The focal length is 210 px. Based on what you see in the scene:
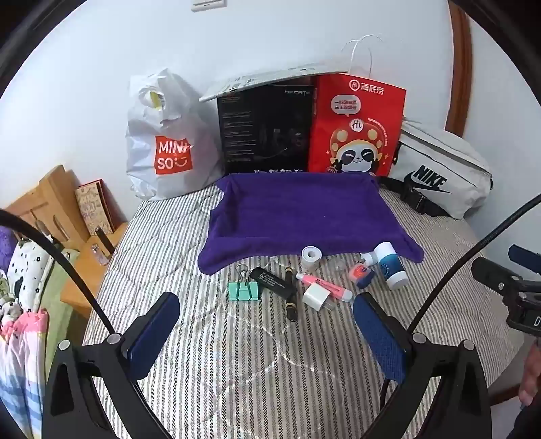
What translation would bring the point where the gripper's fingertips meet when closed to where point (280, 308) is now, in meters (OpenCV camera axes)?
(0.019, 0.068, 0.143)

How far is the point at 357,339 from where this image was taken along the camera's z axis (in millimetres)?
232

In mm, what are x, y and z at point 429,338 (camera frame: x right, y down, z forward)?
(244, 156, 210)

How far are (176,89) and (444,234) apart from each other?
66.7 cm

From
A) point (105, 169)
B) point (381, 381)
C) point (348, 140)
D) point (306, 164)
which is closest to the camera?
point (381, 381)

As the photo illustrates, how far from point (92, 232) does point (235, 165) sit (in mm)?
686

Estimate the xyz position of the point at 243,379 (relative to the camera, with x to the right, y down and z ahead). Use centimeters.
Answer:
(-2.8, 17.3, 20.3)

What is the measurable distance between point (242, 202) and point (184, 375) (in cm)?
34.1

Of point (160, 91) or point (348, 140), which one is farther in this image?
point (348, 140)

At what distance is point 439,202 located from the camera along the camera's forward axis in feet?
1.34

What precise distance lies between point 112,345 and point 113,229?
31.76 inches

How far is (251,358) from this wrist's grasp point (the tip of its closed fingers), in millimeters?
151

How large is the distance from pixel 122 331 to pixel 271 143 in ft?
1.57

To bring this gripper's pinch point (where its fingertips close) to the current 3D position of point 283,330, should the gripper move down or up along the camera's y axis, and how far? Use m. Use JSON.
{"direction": "down", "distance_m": 0.090}

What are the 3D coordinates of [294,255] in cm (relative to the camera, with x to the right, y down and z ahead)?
(4.5, 3.4, 33.8)

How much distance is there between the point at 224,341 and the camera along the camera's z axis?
0.24 meters

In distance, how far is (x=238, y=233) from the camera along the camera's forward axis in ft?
1.21

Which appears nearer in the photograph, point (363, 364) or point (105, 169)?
point (363, 364)

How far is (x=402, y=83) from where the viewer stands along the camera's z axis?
1.258 feet

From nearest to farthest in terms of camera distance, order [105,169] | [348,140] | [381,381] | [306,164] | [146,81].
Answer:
[381,381], [146,81], [348,140], [306,164], [105,169]

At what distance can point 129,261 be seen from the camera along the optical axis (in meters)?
0.34

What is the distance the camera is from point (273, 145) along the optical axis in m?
0.46

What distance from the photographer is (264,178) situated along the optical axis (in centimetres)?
45.9

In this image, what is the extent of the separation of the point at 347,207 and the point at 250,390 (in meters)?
0.39

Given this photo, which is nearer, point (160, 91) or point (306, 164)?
point (160, 91)

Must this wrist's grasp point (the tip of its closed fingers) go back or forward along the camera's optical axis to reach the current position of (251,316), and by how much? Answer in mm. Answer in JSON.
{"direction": "forward", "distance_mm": 136}

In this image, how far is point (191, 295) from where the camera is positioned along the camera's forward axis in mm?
289
